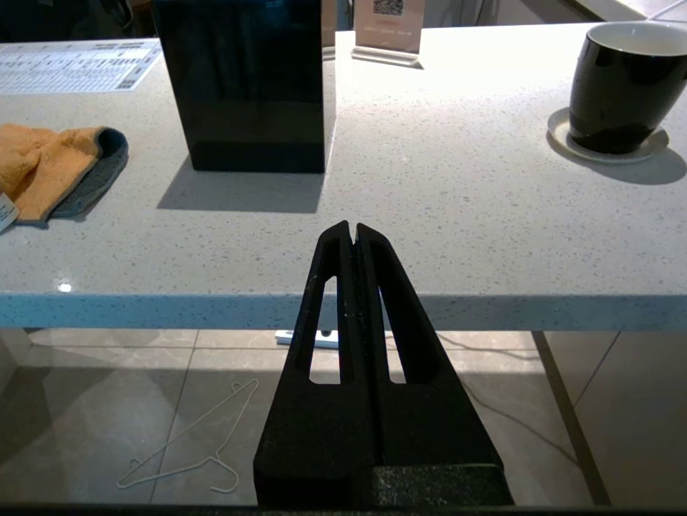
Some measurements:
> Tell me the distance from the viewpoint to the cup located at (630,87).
About 425 millimetres.
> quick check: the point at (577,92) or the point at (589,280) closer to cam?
The point at (589,280).
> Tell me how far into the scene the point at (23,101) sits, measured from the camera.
About 604 millimetres.
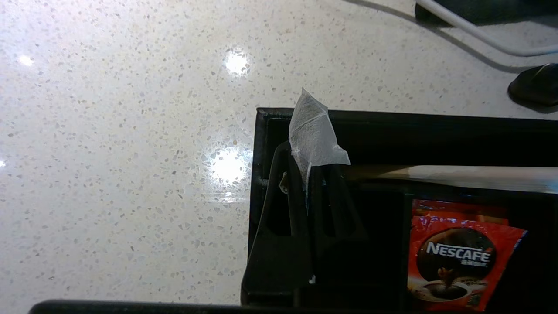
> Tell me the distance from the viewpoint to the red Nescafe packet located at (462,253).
About 169 millimetres.
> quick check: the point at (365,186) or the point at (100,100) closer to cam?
The point at (365,186).
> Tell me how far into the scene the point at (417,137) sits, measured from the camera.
About 153 millimetres.
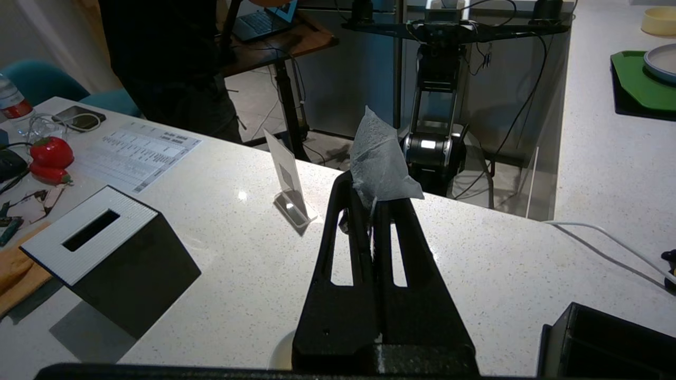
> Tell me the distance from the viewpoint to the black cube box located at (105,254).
About 428 millimetres.
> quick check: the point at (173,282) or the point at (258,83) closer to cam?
The point at (173,282).
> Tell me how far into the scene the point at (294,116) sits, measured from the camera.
About 1727 millimetres.
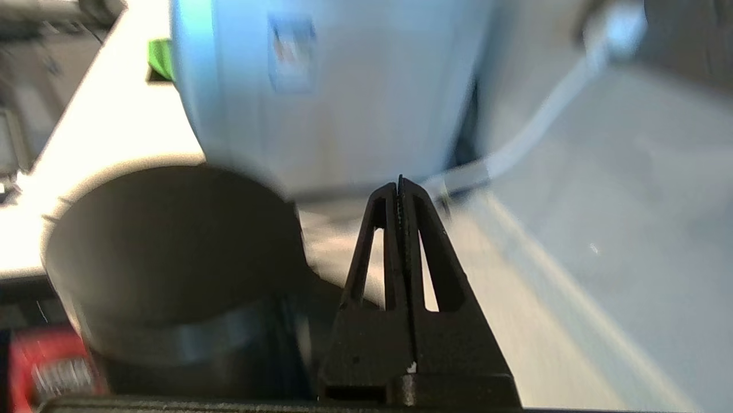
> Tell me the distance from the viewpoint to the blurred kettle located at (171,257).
About 170 millimetres.
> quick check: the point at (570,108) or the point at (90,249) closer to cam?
The point at (90,249).
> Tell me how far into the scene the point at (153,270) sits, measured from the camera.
About 163 millimetres.
